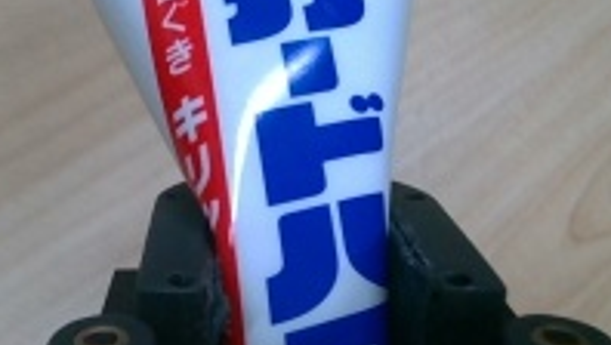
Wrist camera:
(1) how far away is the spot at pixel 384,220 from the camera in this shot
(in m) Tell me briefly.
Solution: Close to 0.091 metres.
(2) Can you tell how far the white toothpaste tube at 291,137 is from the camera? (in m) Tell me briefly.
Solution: Looks like 0.086 metres.
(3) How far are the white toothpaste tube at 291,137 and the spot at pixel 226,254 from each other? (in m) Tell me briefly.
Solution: About 0.017 metres.
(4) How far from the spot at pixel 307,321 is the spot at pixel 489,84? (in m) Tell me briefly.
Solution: Close to 0.165 metres.
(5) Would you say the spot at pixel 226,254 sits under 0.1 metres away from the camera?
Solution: yes
